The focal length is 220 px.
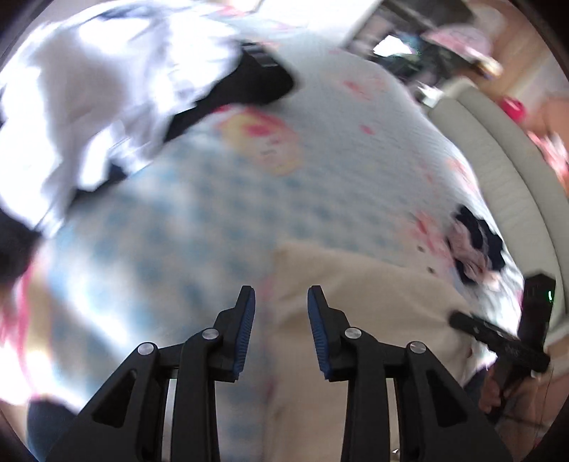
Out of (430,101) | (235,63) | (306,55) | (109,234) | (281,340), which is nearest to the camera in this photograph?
(109,234)

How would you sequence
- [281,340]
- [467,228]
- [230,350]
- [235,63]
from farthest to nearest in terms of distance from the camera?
[467,228]
[235,63]
[281,340]
[230,350]

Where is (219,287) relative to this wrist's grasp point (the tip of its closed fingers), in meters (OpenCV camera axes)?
(-0.037, -0.003, 0.001)

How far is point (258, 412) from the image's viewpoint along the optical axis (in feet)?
0.345

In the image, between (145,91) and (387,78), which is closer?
(145,91)

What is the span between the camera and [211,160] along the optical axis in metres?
0.183

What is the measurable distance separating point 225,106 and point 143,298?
0.238 metres

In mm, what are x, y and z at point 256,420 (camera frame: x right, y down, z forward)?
(-14, 116, 102)

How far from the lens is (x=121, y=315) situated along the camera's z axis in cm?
9.0

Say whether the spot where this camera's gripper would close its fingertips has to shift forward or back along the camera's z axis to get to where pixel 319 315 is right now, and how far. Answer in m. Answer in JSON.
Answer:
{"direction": "back", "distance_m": 0.039}

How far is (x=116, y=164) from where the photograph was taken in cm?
12.0

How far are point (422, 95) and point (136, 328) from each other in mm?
1682

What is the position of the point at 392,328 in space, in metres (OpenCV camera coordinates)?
(0.101, 0.082, 0.165)

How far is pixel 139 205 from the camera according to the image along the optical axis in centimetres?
12.9

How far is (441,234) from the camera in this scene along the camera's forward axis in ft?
1.190

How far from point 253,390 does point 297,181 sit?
0.631 feet

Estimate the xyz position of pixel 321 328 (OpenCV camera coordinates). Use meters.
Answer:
(0.018, 0.038, 0.085)

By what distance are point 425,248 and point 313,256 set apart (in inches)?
9.63

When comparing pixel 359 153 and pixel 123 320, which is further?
pixel 359 153

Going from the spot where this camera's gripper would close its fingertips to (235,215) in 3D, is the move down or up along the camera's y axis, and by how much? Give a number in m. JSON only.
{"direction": "up", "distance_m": 0.051}

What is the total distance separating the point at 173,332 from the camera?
0.103m

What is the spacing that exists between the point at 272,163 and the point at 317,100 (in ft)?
0.920

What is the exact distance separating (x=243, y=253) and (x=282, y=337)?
0.211 ft

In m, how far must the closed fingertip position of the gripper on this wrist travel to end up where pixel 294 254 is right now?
0.046

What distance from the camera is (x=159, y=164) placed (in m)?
0.152

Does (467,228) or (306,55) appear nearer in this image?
(467,228)

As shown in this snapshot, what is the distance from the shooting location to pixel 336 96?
0.456 metres
